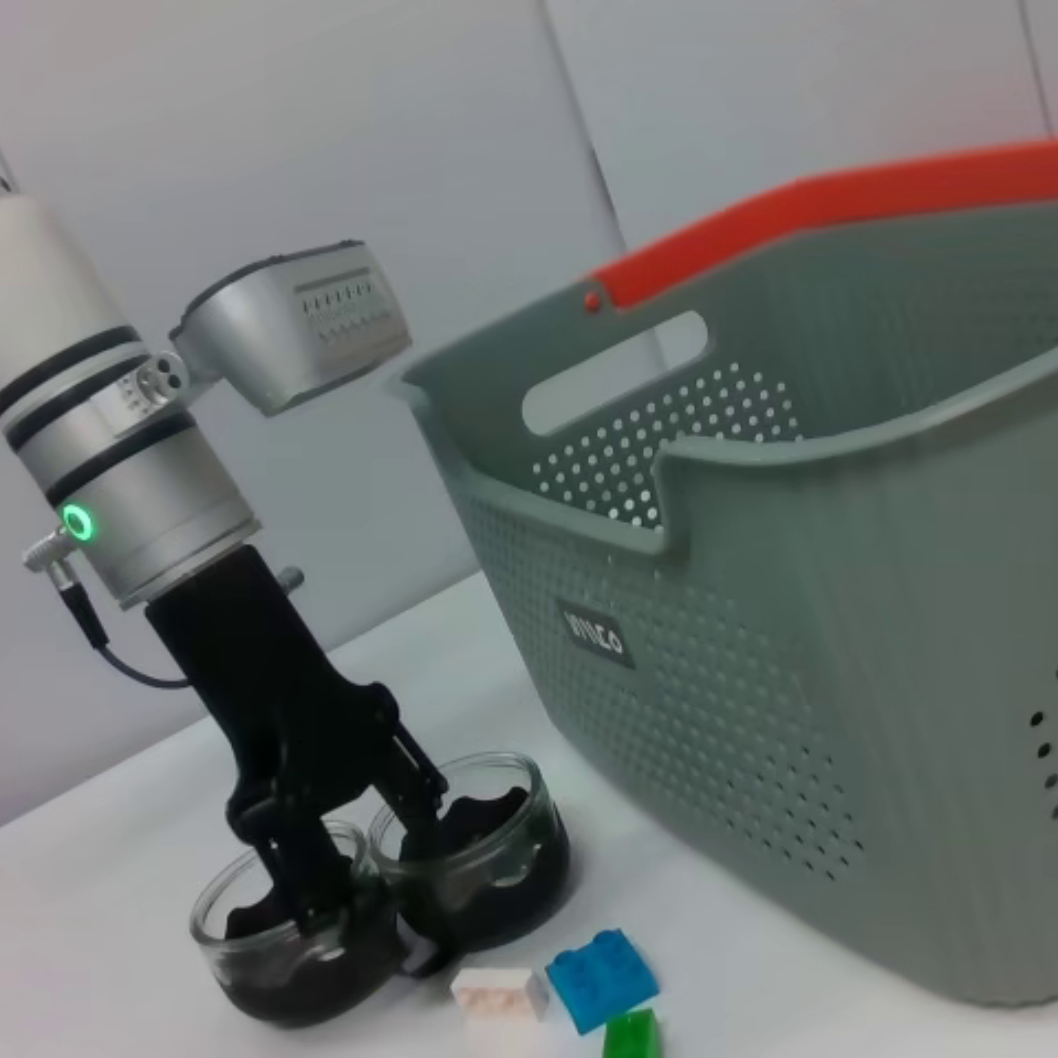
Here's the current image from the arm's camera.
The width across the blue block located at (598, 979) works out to 3.0 centimeters.
